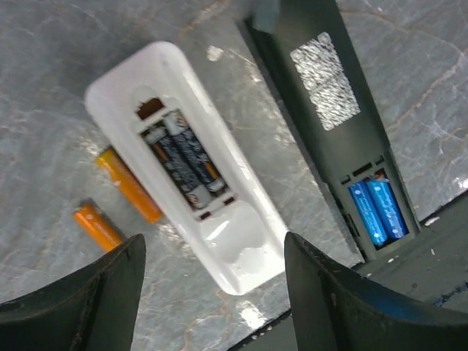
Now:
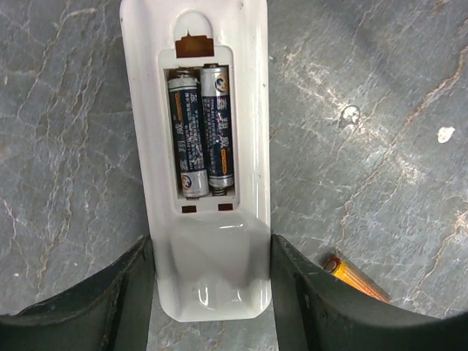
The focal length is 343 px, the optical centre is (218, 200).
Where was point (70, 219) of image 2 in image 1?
out of view
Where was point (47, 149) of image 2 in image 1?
out of view
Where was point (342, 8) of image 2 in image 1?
out of view
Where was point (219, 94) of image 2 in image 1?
moved
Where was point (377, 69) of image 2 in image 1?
out of view
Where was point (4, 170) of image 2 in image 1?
out of view
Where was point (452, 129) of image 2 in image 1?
[221, 50]
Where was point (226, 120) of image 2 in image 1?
moved
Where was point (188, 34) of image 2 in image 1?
moved
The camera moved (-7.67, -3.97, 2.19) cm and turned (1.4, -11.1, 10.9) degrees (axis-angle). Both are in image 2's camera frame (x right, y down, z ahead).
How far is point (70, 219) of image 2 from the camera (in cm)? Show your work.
Same point in image 1: out of view, so can't triangulate
Estimated depth ≈ 15.0 cm
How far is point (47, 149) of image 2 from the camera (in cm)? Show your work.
Same point in image 1: out of view, so can't triangulate
Estimated depth ≈ 14.1 cm
